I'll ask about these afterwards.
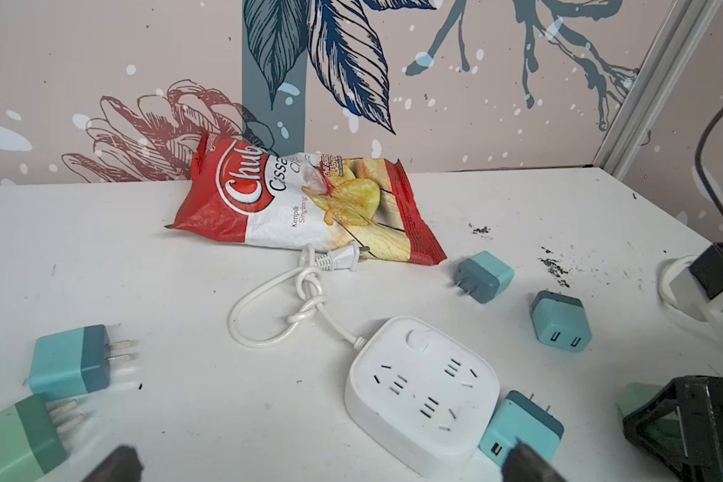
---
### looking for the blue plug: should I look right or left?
Right

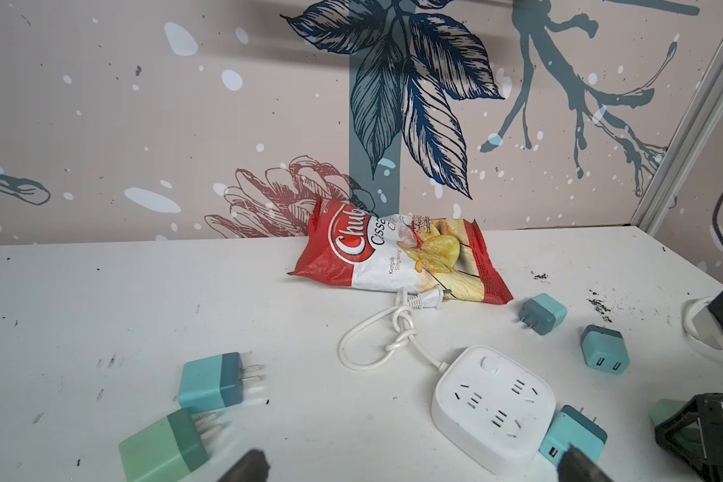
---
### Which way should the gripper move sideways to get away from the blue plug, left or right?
Left

